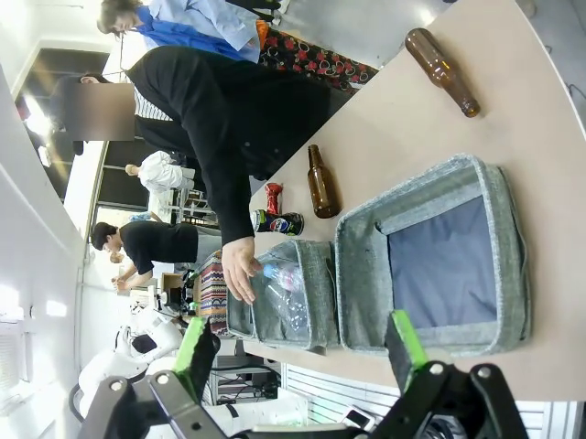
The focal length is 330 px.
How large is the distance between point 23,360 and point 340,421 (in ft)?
10.488

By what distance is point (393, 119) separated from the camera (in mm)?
566

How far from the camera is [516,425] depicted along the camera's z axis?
2.53 inches

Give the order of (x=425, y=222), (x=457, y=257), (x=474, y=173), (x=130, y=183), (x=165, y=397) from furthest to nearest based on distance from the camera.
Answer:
(x=130, y=183)
(x=425, y=222)
(x=457, y=257)
(x=474, y=173)
(x=165, y=397)

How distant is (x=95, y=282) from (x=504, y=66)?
248.31 inches

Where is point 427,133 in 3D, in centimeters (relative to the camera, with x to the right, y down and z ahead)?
(21.7, -14.9, 48.6)

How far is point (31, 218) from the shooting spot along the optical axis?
2646mm

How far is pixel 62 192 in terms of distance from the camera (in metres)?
4.643

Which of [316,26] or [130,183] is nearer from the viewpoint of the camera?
[316,26]

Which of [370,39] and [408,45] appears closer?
[408,45]

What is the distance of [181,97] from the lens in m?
0.707

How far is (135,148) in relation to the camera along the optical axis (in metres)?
5.825

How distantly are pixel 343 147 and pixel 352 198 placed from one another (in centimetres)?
12.4

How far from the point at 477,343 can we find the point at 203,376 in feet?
1.177

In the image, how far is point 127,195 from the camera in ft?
18.384

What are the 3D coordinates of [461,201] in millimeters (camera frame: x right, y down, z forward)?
(229, -32, 407)

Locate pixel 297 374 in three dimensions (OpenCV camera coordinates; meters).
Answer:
(0.015, 0.521, 1.068)

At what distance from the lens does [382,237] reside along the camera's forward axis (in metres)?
0.548

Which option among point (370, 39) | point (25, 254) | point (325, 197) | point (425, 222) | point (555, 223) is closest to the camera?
point (555, 223)

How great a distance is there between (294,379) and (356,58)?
2025mm

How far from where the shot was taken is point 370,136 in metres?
0.627

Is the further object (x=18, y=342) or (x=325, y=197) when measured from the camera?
(x=18, y=342)

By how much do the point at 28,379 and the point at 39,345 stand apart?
65.2 cm
